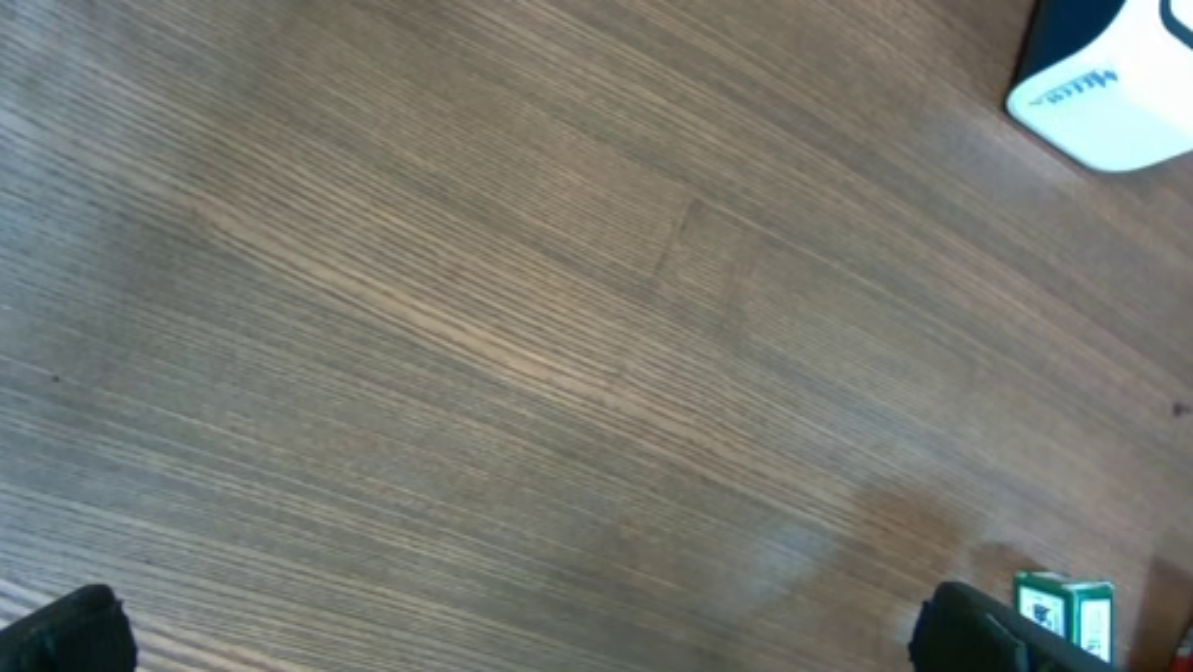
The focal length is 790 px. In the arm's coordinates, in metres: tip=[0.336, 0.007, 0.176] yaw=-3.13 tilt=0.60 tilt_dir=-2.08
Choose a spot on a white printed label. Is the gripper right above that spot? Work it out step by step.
White printed label: at (1091, 612)
Where the gripper would land: (345, 473)
Offset right in the picture ~ 0.322 m
Offset up in the picture ~ -0.067 m
Picture right, in the arm's axes = (cos(yaw), sin(yaw)) = (cos(-3.13), sin(-3.13)) = (-1.000, -0.012)
Picture up, in the arm's axes = (-sin(yaw), cos(yaw)) = (0.012, -1.000)
Move = offset right * picture right + offset up * picture up = 0.322 * (-1.000, -0.012) + (-0.067) * (0.012, -1.000) = (-0.323, 0.063) m
Target = tip + move = (0.336, 0.007) + (-0.323, 0.063) = (0.013, 0.070) m
Distance to move = sqrt((-0.323)**2 + 0.063**2) = 0.329 m
Lined up (within 0.02 m)? 0.329 >= 0.02, so no
